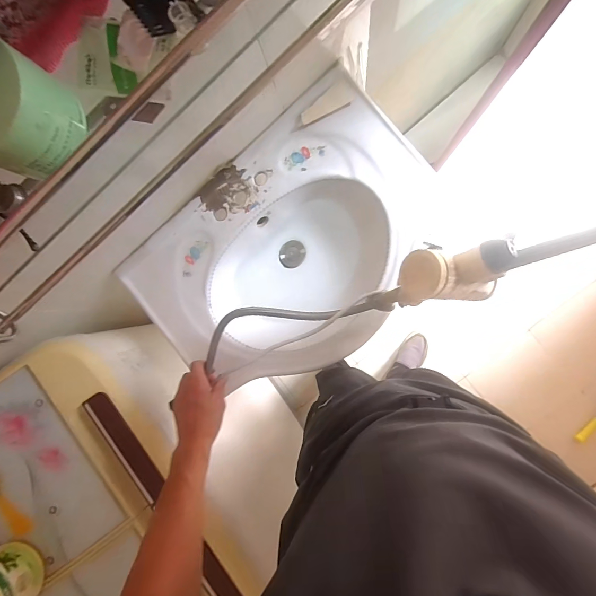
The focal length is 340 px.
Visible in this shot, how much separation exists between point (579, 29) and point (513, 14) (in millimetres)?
766

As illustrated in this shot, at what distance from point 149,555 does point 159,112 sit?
1.528ft

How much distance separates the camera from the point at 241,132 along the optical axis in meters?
0.64

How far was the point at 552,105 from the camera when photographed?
155.6 centimetres

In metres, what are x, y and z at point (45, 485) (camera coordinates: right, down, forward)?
(-0.462, 0.344, 0.617)

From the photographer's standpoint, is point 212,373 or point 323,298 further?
point 323,298

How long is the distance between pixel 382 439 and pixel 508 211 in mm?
1831

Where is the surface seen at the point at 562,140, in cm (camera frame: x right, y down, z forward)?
(123.1, -73.2, 157.0)

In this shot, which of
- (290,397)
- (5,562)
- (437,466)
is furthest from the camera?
(290,397)

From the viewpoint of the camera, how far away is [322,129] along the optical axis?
0.65 meters

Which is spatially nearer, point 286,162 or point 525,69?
point 286,162

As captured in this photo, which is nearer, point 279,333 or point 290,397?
point 279,333

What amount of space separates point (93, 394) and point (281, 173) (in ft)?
1.82

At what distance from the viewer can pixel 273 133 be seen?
662 millimetres

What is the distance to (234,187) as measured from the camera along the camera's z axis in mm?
677

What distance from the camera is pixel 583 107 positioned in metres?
1.49

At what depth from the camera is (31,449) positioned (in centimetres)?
61.9

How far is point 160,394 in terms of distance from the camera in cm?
70.6

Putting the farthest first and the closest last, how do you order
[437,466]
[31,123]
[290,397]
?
[290,397]
[437,466]
[31,123]

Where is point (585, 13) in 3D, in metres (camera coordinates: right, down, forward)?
(1.204, -1.193, 1.414)

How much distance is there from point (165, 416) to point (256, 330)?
9.91 inches

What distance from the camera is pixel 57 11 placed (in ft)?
0.92

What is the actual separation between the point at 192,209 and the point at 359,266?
1.219 feet
